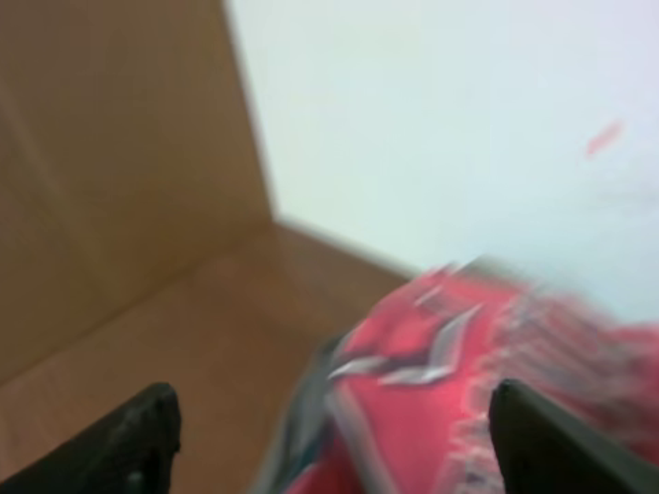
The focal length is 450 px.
Which one is farther, camera-wise: the surface at (540, 401) or the surface at (243, 40)?
Answer:
the surface at (243, 40)
Report the depth value at the surface at (70, 225). Give it in metres.
Answer:
around 0.392 m
What's the distance from my viewpoint to the surface at (172, 151)? Give it in metres.
Answer:
around 0.435 m
Which one is closer to the lens, the surface at (209, 102) or the surface at (493, 287), in this image?
Answer:
the surface at (493, 287)
